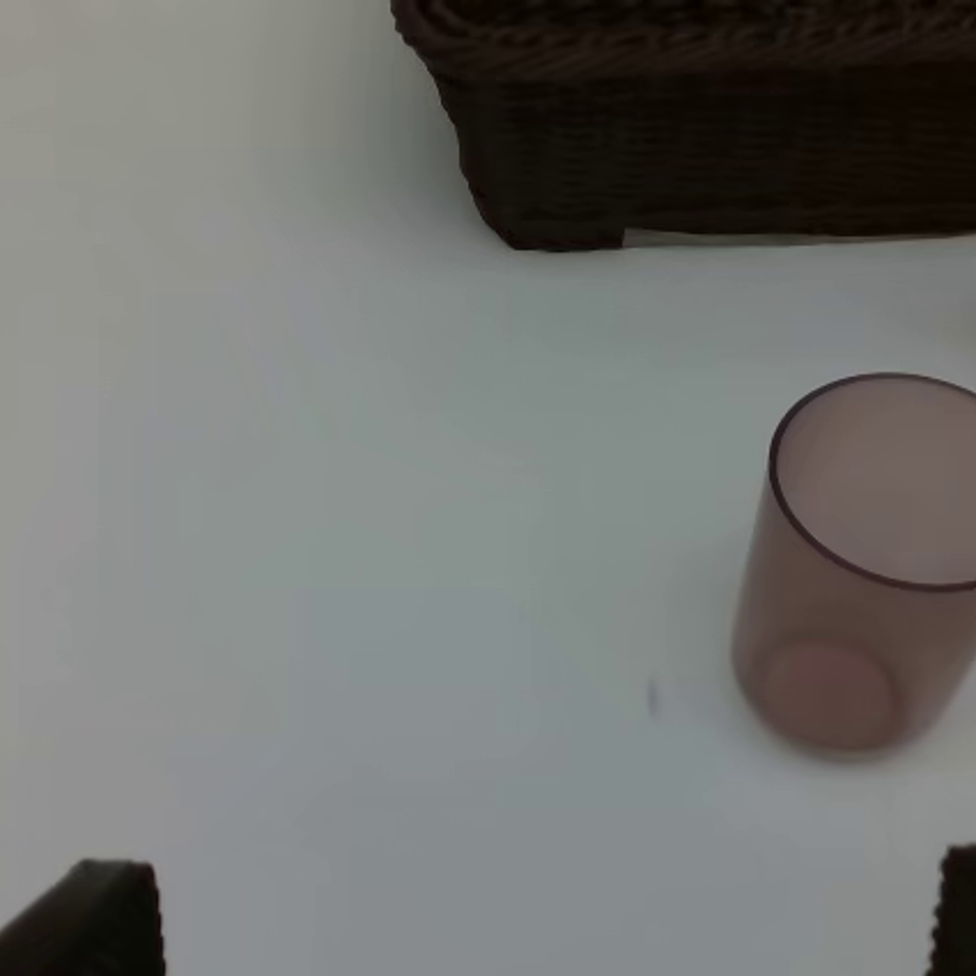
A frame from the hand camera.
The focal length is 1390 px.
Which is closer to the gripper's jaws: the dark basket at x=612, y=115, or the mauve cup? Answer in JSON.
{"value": "mauve cup"}

